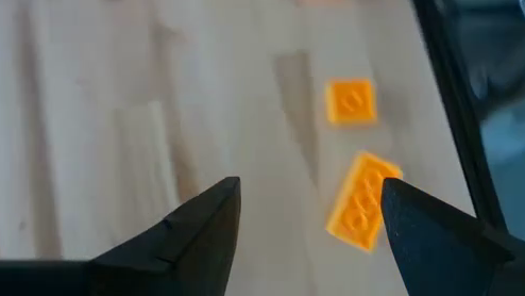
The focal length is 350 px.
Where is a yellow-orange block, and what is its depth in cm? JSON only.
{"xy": [355, 220], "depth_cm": 24.9}
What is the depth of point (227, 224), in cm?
8.6
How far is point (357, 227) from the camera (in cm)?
24.8
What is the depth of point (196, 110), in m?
0.28
